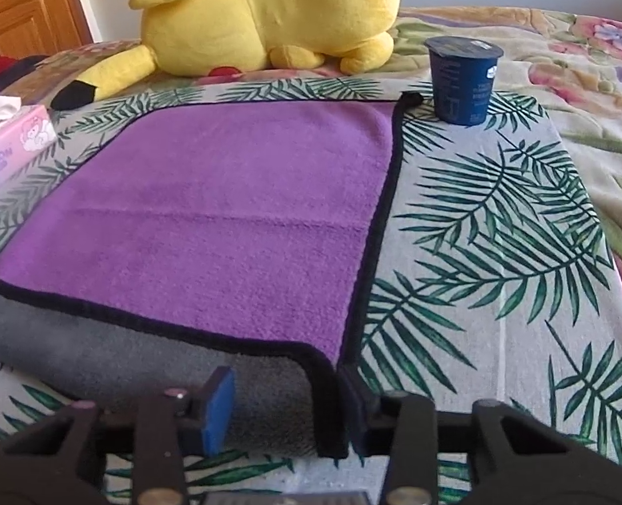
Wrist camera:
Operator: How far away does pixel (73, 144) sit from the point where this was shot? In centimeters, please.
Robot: 41.6 cm
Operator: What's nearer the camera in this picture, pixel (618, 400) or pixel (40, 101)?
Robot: Pixel (618, 400)
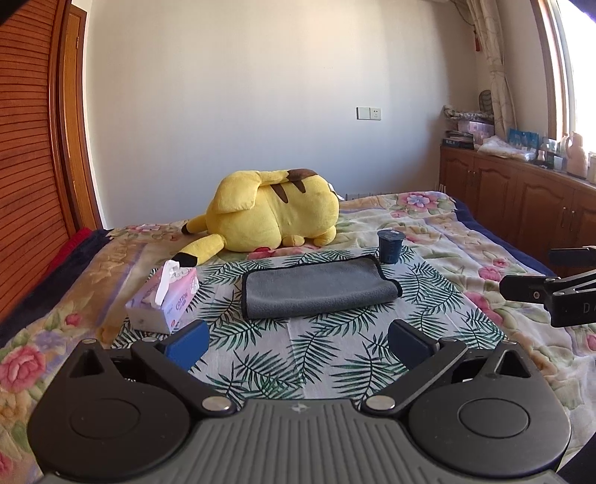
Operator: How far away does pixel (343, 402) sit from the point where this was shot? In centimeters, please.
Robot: 6.1 cm
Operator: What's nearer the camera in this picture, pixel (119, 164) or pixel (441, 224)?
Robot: Pixel (441, 224)
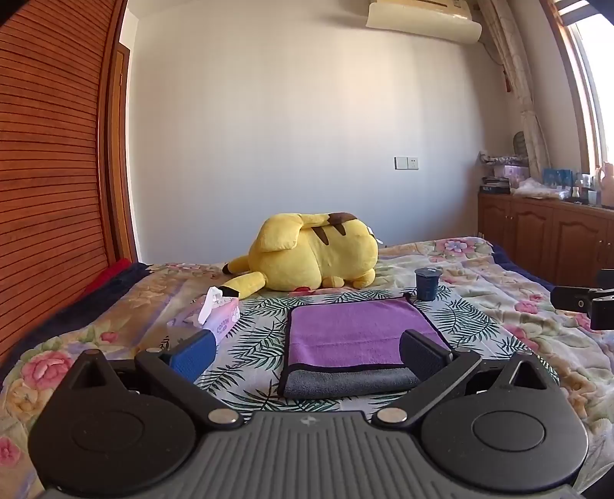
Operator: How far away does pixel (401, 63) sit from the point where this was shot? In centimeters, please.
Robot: 156.4 cm
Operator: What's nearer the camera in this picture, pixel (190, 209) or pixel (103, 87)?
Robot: Pixel (103, 87)
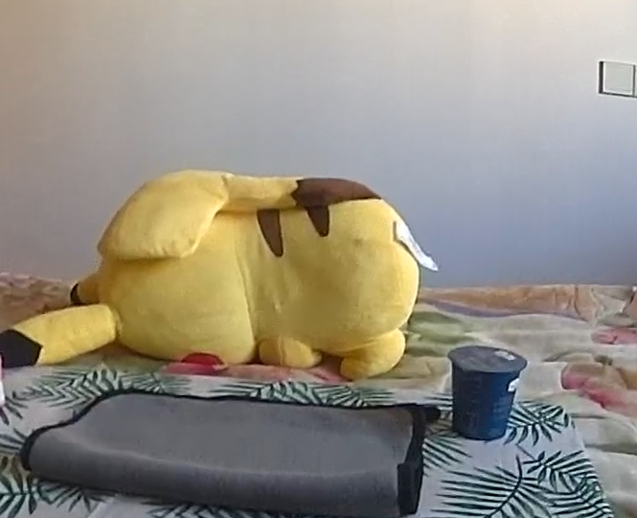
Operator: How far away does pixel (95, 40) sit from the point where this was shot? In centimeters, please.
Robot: 186.9 cm
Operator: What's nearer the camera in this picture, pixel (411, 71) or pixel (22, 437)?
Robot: Pixel (22, 437)
